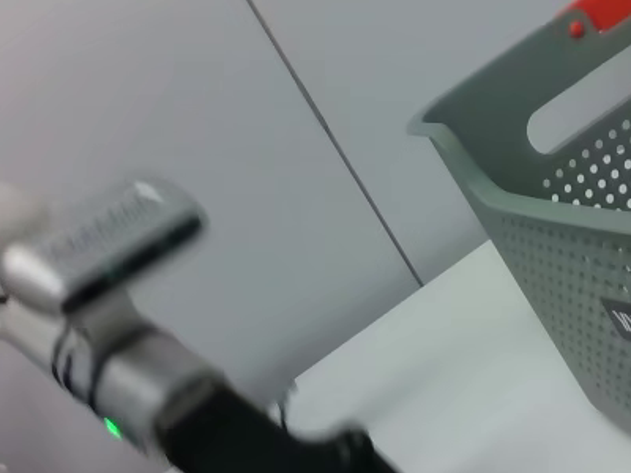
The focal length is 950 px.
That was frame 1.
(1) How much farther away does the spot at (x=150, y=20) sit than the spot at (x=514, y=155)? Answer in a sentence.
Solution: In this image, the spot at (x=150, y=20) is behind the spot at (x=514, y=155) by roughly 11.8in.
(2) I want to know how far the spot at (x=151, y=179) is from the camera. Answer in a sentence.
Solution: The estimated depth of the spot at (x=151, y=179) from the camera is 33.5in.
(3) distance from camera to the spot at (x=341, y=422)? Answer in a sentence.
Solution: The distance from the camera to the spot at (x=341, y=422) is 27.6in.
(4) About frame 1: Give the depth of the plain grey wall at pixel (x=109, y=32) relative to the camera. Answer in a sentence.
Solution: Measured from the camera, the plain grey wall at pixel (x=109, y=32) is 32.4in away.
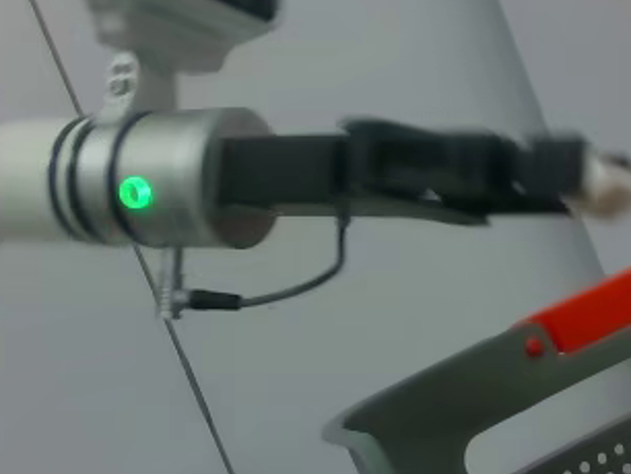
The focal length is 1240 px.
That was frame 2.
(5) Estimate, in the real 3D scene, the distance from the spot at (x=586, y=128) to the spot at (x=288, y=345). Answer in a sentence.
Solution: A straight line from the spot at (x=586, y=128) to the spot at (x=288, y=345) would be 10.6in long.
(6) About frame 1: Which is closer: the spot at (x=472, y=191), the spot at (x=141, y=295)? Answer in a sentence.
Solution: Measured from the camera, the closer of the spot at (x=472, y=191) and the spot at (x=141, y=295) is the spot at (x=472, y=191).
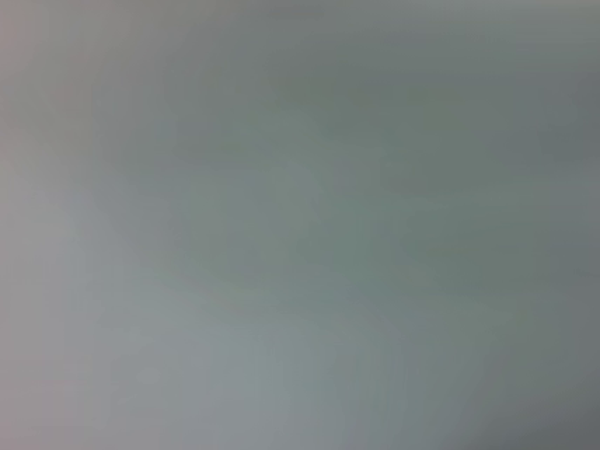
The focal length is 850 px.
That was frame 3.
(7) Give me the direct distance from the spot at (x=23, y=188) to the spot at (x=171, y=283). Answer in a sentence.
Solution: Going straight from the spot at (x=23, y=188) to the spot at (x=171, y=283) covers 2.2in.
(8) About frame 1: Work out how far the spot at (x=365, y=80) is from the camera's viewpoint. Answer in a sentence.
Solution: Measured from the camera, the spot at (x=365, y=80) is 34.8in away.
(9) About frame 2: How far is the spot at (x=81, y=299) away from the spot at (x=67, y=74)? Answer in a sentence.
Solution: The real-world distance between the spot at (x=81, y=299) and the spot at (x=67, y=74) is approximately 6.3in.
